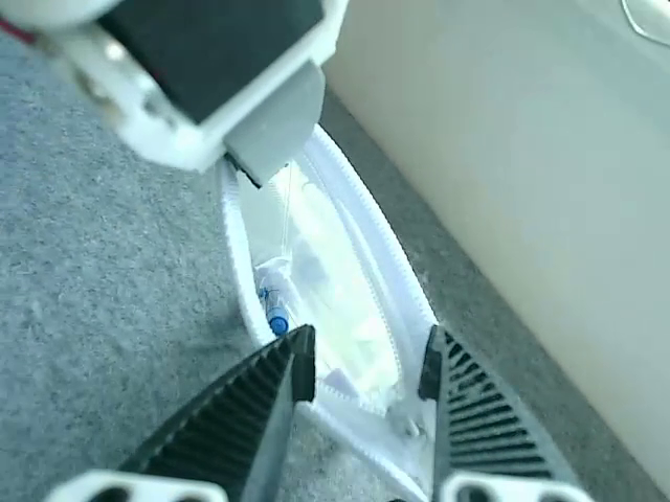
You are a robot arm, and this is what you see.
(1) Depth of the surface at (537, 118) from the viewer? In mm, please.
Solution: Its depth is about 445 millimeters.
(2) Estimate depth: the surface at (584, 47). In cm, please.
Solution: Roughly 40.7 centimeters from the viewpoint.
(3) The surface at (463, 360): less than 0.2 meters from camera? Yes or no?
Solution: yes
